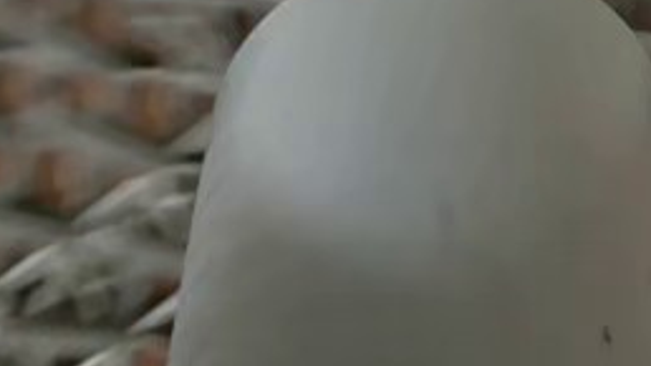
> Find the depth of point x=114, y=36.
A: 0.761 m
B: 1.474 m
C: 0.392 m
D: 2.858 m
C: 0.392 m
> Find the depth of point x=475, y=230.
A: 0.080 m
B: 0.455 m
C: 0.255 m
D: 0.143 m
A: 0.080 m
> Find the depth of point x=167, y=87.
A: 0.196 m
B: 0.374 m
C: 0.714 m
B: 0.374 m
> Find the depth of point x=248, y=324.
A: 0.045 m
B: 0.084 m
B: 0.084 m
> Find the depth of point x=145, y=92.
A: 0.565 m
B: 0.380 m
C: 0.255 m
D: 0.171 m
B: 0.380 m
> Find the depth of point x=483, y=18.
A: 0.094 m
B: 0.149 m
A: 0.094 m
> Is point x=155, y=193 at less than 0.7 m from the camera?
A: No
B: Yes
B: Yes
